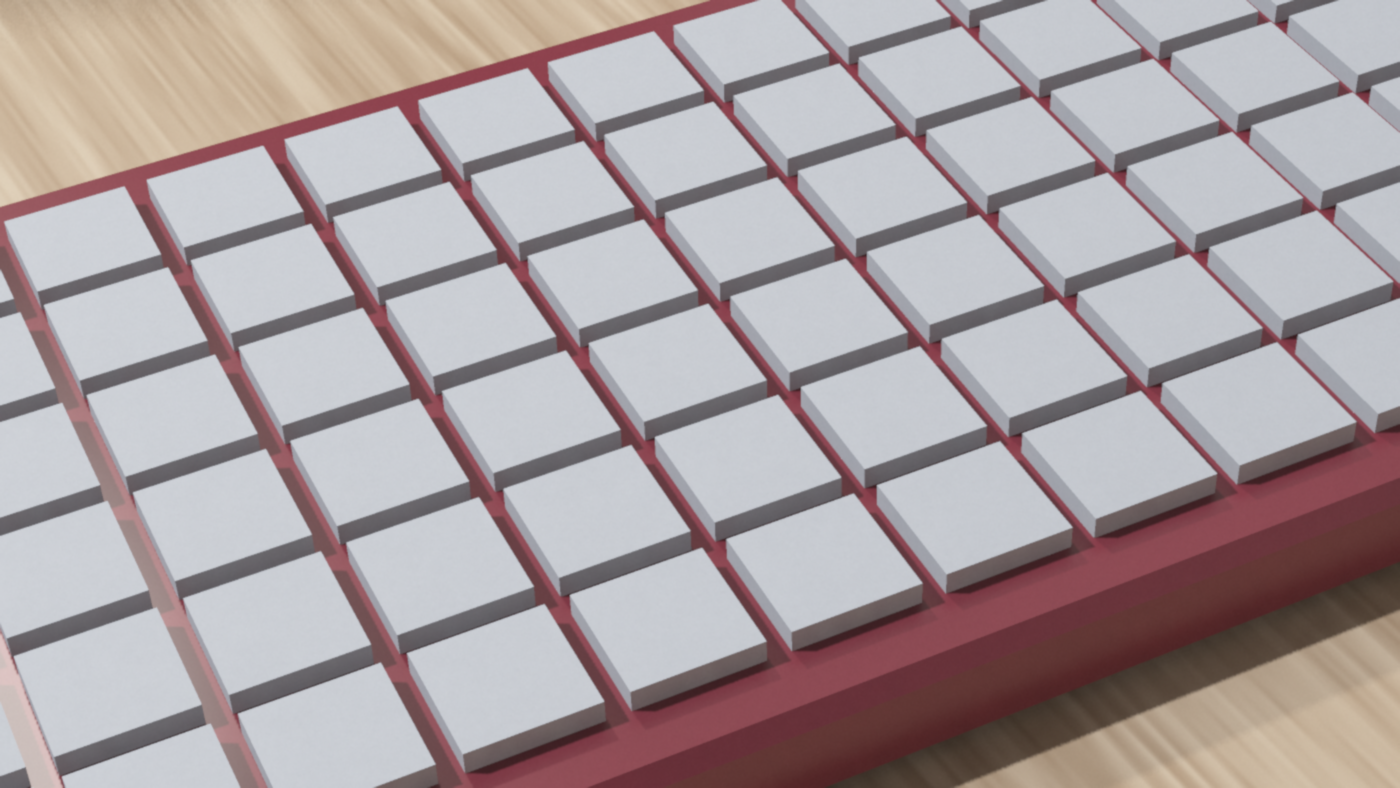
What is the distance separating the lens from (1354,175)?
13.95 inches

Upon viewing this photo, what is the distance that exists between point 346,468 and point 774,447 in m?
0.049

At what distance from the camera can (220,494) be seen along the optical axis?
316mm

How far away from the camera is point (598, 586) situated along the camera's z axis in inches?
11.94

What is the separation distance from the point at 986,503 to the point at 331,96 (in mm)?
138

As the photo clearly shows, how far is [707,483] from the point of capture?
1.033 ft

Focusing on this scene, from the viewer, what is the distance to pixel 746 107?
370 mm

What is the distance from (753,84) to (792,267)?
0.040 m

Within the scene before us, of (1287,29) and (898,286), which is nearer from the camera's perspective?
(898,286)

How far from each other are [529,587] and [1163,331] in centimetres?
8.5

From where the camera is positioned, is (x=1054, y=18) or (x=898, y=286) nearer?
(x=898, y=286)

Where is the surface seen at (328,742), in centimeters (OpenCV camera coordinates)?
(-3.9, 3.6, 28.7)

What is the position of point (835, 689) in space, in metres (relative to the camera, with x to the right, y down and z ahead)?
(0.014, 0.031, 0.295)

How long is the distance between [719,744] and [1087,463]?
5.7 cm

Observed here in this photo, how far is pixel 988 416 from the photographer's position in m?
0.327

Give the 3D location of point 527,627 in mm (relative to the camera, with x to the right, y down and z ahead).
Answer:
(-19, 25, 299)

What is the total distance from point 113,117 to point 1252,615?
183 millimetres

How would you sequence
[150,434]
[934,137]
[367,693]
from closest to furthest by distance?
[367,693] → [150,434] → [934,137]

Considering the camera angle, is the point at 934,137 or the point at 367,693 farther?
the point at 934,137

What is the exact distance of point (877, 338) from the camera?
1.093 feet

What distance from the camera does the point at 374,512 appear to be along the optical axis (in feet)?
1.027

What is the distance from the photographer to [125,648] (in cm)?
29.8

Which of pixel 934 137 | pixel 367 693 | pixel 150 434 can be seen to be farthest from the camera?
pixel 934 137
